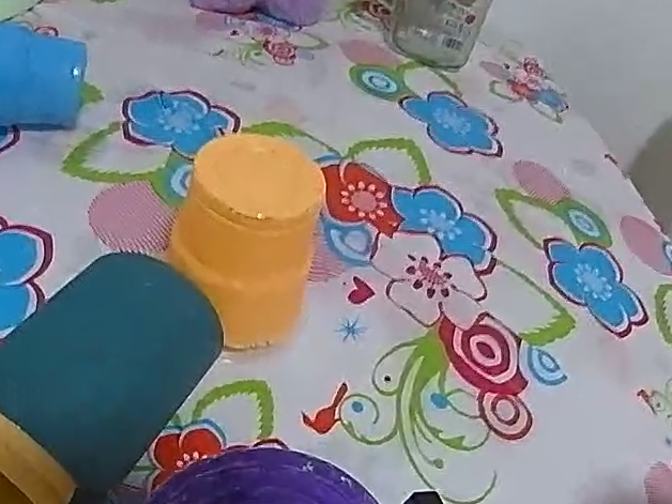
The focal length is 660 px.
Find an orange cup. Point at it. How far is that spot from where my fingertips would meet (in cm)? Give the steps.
Where the fingertips would meet: pixel (249, 498), depth ≈ 13.1 cm
Orange cup: pixel (250, 247), depth ≈ 24.7 cm
Forward = object depth − fingertip depth = 24.7 − 13.1 = 11.6 cm
Right of the fingertips ≈ 0.0 cm
Down from the fingertips ≈ -6.5 cm
Total distance = √(forward² + right² + down²) = √(11.6² + 0.0² + (-6.5)²) = 13.3 cm
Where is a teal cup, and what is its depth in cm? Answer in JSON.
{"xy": [86, 395], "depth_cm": 20.5}
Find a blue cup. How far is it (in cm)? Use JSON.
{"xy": [16, 85], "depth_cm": 33.2}
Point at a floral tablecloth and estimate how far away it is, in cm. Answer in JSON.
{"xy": [514, 395], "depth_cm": 31.1}
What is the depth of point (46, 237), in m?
0.318
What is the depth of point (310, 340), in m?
0.309
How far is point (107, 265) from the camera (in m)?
0.247
